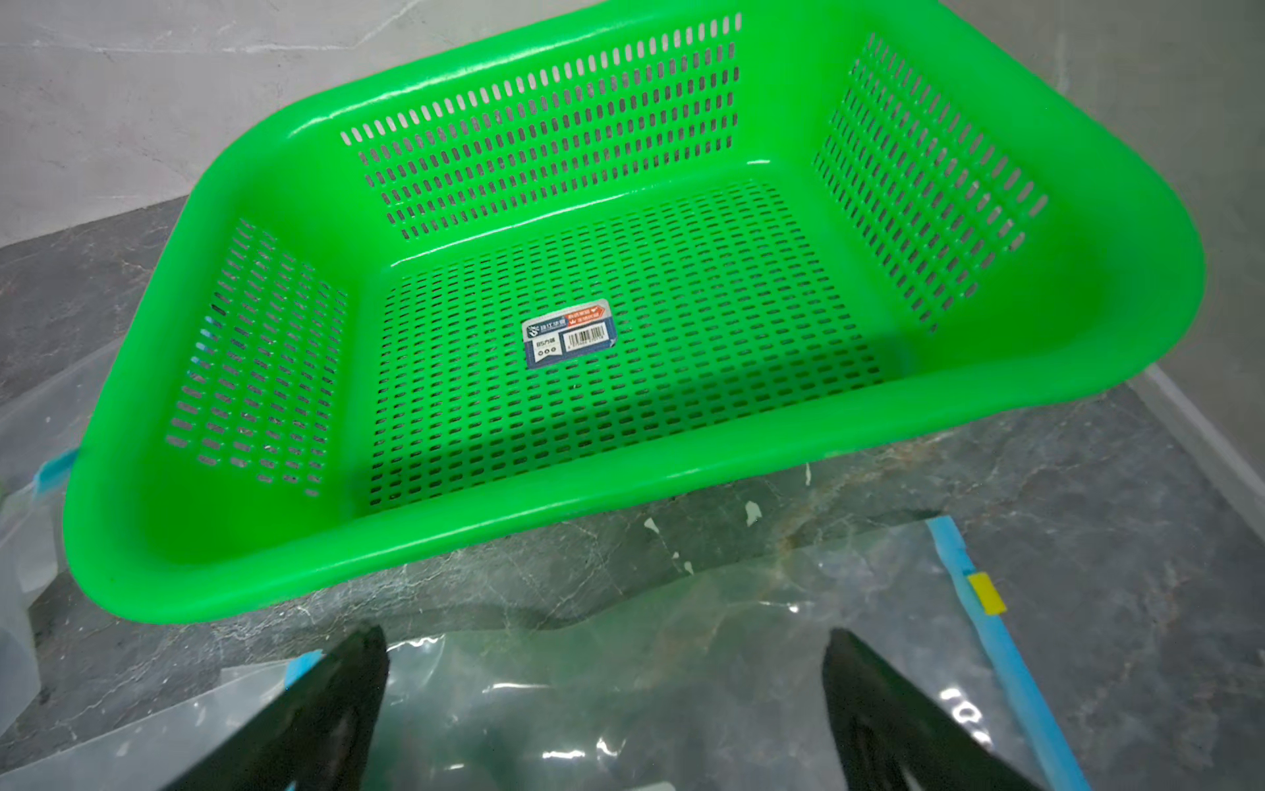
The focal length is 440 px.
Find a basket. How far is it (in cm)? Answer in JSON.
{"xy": [837, 245], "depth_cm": 25.6}
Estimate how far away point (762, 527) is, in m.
0.20
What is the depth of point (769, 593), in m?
0.19
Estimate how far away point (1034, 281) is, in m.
0.16
